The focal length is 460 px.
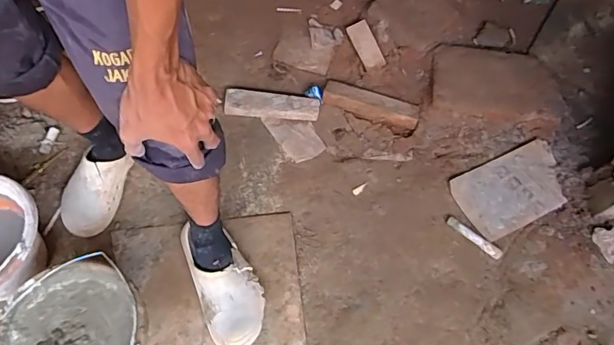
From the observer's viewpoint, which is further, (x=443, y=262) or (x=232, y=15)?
(x=232, y=15)

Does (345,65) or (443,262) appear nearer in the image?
(443,262)

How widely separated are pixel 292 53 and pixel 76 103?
1.933 feet

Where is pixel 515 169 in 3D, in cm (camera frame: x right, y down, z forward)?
(50.1, -0.6, 110.0)

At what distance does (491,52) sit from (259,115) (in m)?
0.638

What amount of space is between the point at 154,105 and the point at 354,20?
931 mm

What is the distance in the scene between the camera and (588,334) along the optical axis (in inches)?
36.07

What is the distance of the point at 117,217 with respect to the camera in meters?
1.005

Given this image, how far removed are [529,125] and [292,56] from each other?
63.6 cm

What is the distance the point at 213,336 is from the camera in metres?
0.883

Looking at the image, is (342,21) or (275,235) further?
(342,21)

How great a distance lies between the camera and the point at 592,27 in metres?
1.352

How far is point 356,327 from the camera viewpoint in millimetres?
929

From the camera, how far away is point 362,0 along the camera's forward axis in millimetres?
1340

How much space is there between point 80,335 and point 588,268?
3.337 ft

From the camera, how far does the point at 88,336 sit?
2.567ft

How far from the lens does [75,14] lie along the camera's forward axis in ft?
1.518

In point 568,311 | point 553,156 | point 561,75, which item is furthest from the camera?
point 561,75

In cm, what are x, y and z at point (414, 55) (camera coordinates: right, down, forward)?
(29.0, -31.4, 124.9)

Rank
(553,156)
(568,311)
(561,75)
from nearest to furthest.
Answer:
(568,311) < (553,156) < (561,75)

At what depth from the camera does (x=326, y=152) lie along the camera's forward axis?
3.724 ft

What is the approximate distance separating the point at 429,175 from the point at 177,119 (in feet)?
2.426

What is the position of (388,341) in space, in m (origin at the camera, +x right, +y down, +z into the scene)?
(0.167, 0.346, 0.923)
